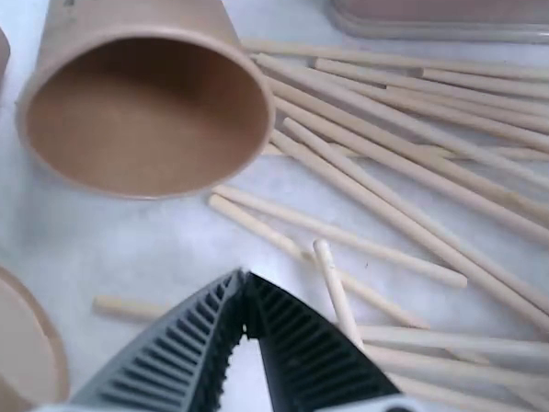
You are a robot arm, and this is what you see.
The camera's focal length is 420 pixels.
Where along the depth axis is the spot at (119, 17), counting from the camera? In m, please. Tell me briefly.

Approximately 0.090 m.

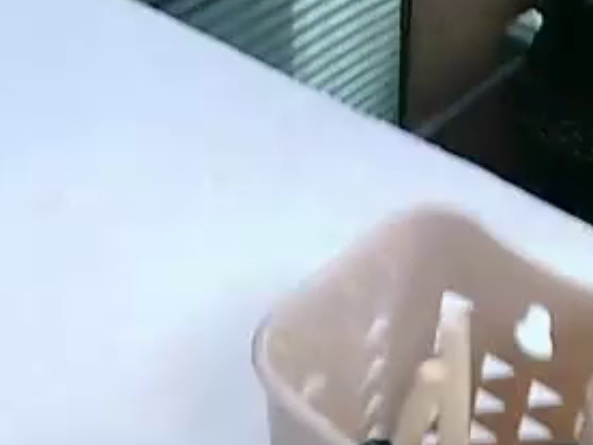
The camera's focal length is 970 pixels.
Where along the depth axis is the spot at (50, 218), counting from the camera? In m, please. Tell me briefly.

Approximately 0.516 m.

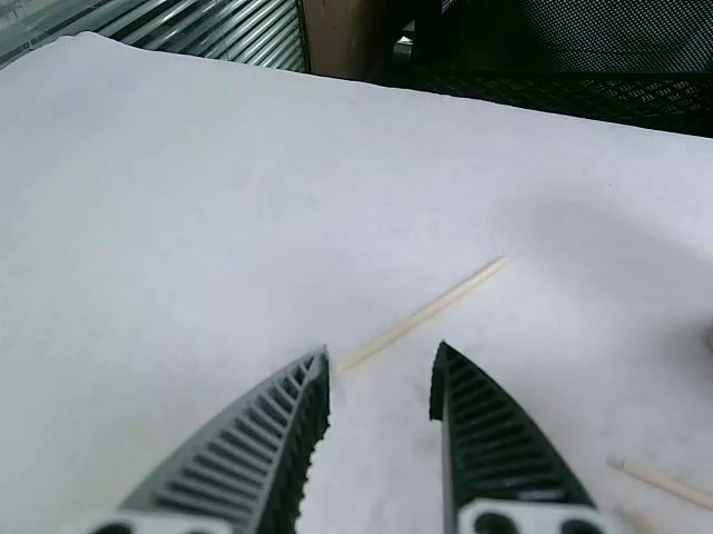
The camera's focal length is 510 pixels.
Where along the depth axis is the loose chopstick at (423, 316), counting from the camera? In m, please. Tell me briefly.

Approximately 0.256 m.

